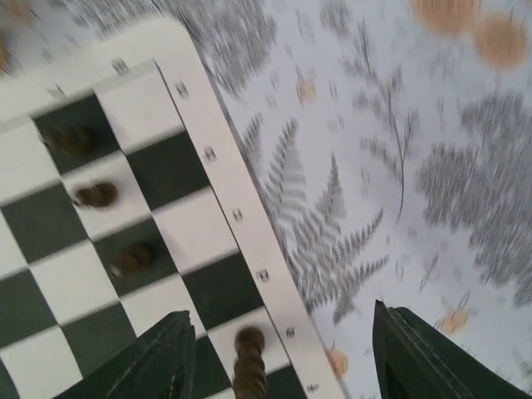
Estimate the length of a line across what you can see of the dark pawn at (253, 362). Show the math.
True size ≈ 1.4 cm
Edges: (235, 362), (263, 362)
Size in pixels = 263 - 235 = 28 px
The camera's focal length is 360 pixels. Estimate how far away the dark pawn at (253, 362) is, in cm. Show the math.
Depth = focal length * true size / size in pixels = 360 * 1.4 / 28 = 18.0 cm
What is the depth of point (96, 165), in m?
0.195
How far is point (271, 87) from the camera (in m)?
0.199
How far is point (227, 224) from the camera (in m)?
0.201
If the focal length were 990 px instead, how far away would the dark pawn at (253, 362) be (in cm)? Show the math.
Depth = focal length * true size / size in pixels = 990 * 1.4 / 28 = 49.5 cm
